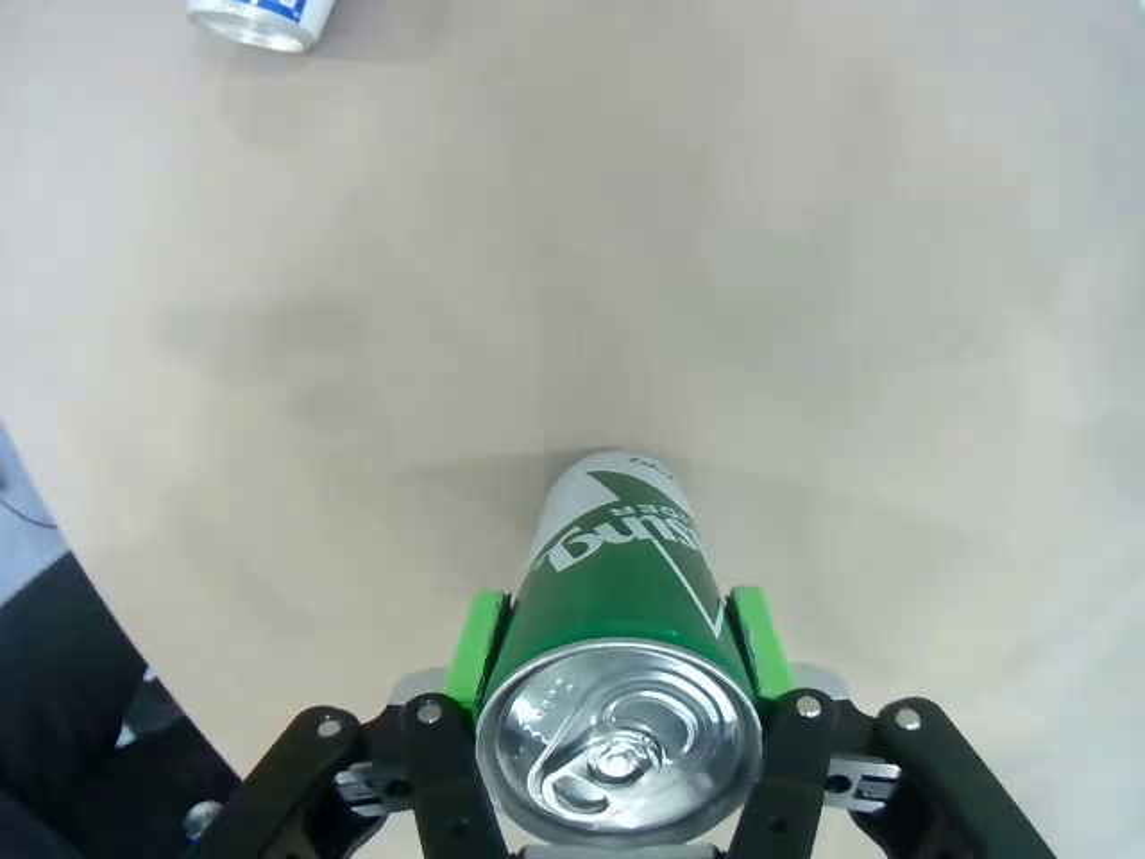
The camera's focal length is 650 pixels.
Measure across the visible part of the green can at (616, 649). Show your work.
True span ≈ 4.4 cm
Edges: (500, 649), (737, 649)
Apparent span = 737 - 500 = 237 px
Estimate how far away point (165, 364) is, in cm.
22.3
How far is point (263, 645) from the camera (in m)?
0.252
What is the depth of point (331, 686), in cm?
25.6
